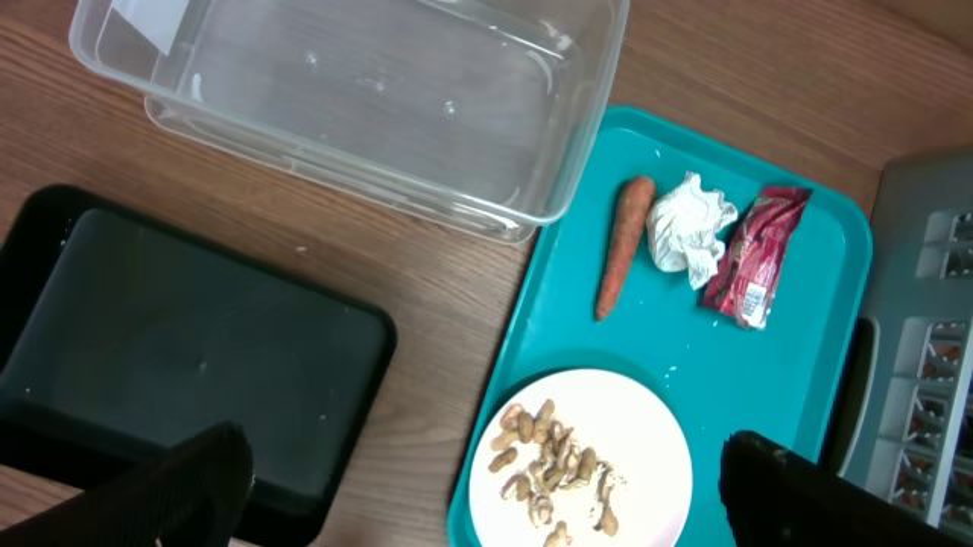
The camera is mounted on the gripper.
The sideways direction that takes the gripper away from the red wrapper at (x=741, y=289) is left.
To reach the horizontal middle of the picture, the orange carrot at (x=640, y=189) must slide left.
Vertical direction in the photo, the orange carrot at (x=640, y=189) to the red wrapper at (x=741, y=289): down.
